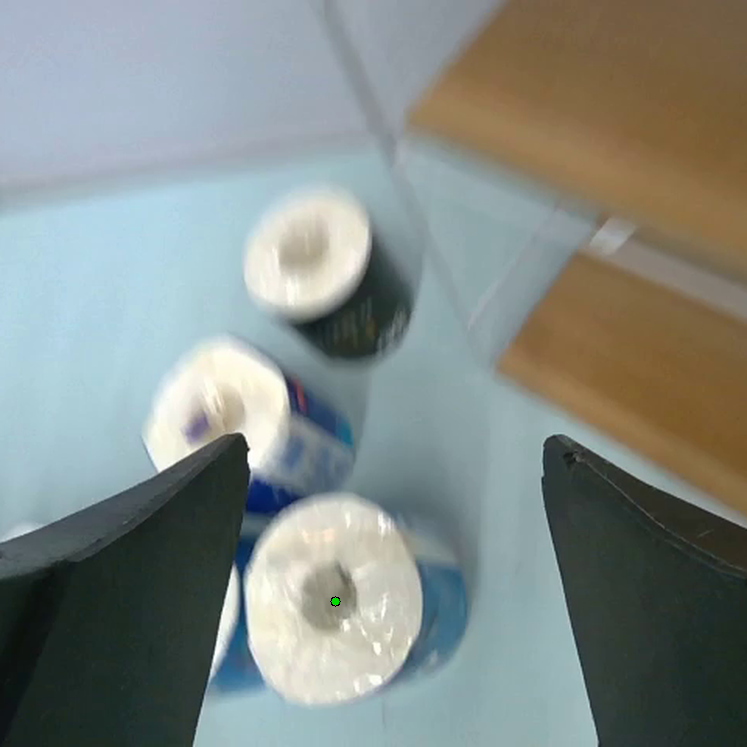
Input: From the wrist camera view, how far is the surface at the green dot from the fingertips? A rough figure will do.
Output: Estimated at 21 cm.
